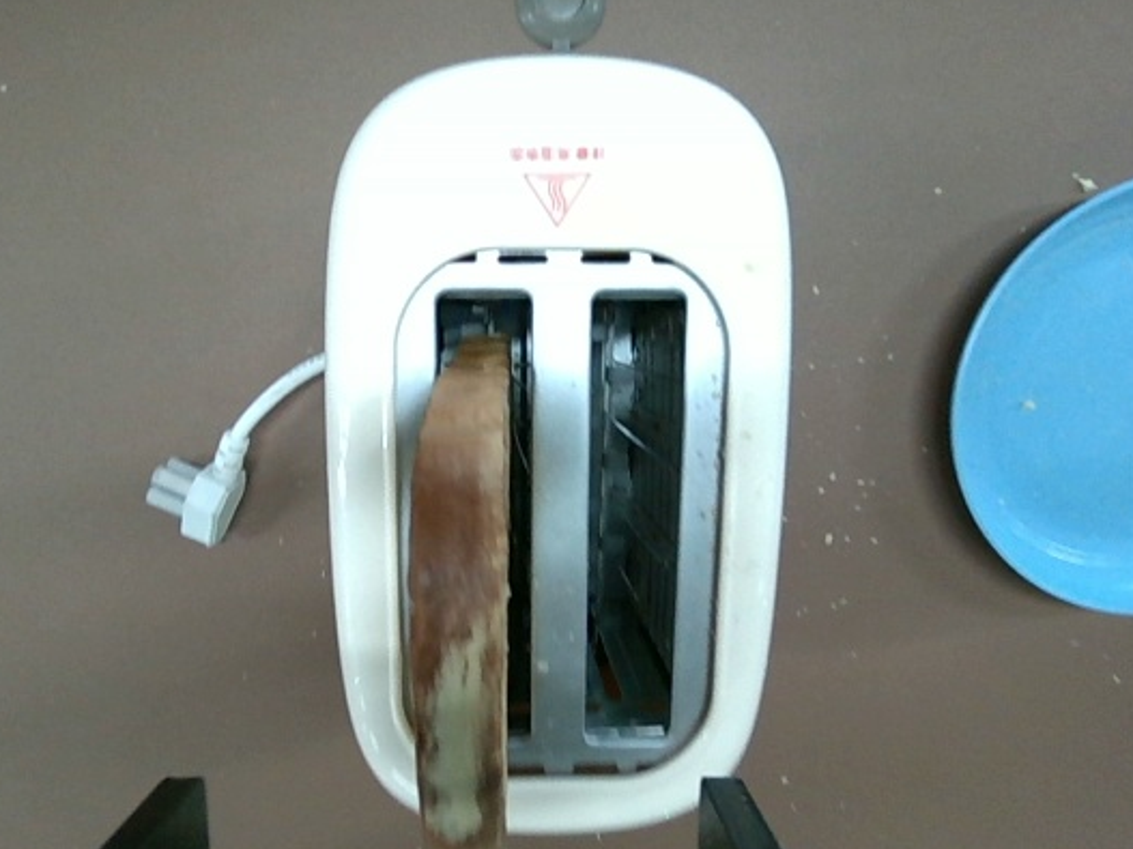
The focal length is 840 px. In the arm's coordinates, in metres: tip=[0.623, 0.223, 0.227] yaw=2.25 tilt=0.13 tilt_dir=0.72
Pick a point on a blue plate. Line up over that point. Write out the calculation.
Blue plate: pixel (1071, 385)
Going straight down, the gripper lands at: (457, 781)
Offset right in the image ≈ 0.271 m
Offset up in the image ≈ 0.052 m
Image right, in the arm's axes = (cos(yaw), sin(yaw)) = (cos(2.25), sin(2.25)) = (-0.628, 0.778)
Image up, in the arm's axes = (-sin(yaw), cos(yaw)) = (-0.778, -0.628)
Move = offset right * image right + offset up * image up = 0.271 * (-0.628, 0.778) + 0.052 * (-0.778, -0.628) = (-0.211, 0.178) m
New position = tip + move = (0.623, 0.223) + (-0.211, 0.178) = (0.412, 0.401) m
Distance to move = sqrt((-0.211)^2 + 0.178^2) = 0.276 m
Lined up to begin with (within 0.02 m)? 0.276 >= 0.02, so no
